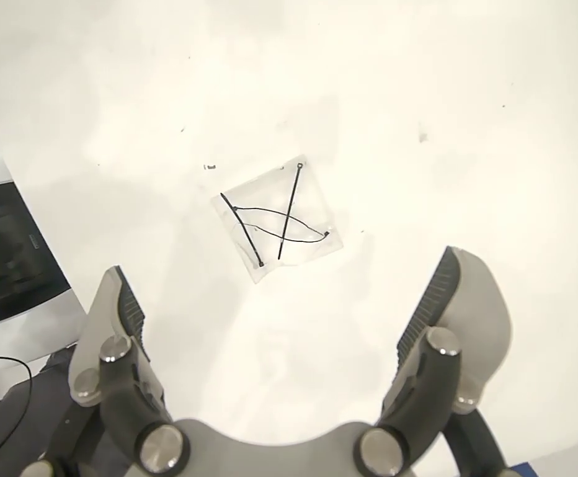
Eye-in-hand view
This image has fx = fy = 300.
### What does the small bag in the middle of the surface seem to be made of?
It seems to be made of thin, clear plastic.

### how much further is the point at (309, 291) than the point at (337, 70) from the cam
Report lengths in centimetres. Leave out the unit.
5.0

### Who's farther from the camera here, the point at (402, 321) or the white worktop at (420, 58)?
point at (402, 321)

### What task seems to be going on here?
Reaching to pick up a small bag

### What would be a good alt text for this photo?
An open two-fingered gripper above a white surface with a small clear bag holding thin black items.

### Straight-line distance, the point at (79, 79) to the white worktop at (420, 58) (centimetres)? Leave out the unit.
30.9

